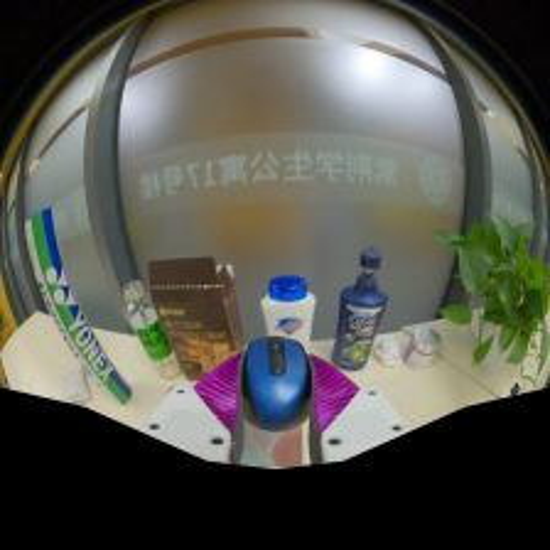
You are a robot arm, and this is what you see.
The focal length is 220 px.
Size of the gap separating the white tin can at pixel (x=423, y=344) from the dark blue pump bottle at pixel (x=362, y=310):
9.2 cm
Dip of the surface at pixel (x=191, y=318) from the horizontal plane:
90°
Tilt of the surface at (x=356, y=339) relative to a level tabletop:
90°
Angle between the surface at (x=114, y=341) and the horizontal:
0°
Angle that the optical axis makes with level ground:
26°
